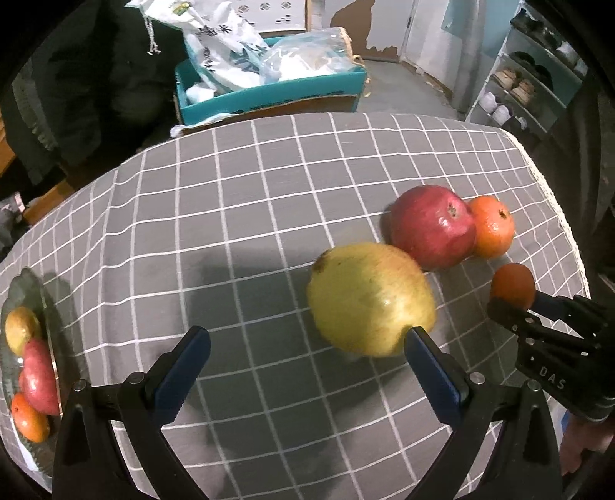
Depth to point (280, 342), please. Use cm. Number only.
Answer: 15.8
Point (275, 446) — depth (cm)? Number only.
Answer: 12.3
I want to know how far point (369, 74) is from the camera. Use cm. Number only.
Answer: 105.1
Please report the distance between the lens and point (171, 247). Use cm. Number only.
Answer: 16.8
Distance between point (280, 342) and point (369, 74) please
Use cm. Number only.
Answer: 152.4
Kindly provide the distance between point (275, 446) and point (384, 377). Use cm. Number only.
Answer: 9.4
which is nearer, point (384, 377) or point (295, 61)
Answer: point (384, 377)
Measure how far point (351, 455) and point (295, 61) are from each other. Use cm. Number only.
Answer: 56.1
